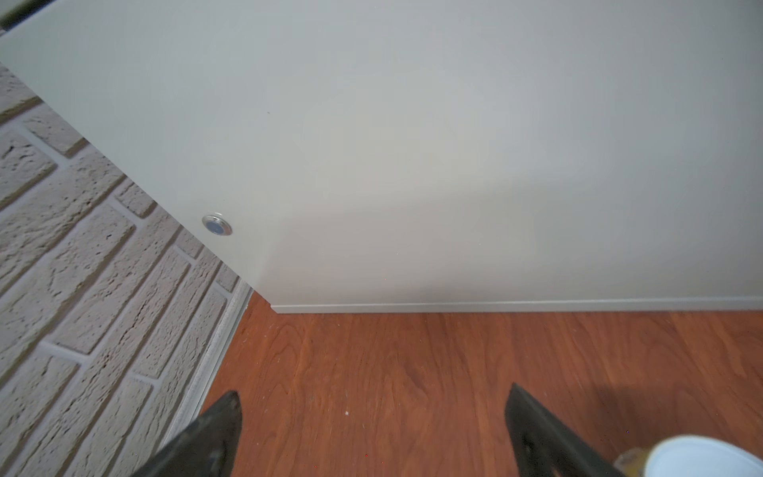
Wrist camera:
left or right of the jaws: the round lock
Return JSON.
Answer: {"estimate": "left"}
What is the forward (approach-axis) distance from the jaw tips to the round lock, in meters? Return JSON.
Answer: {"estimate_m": 0.180}
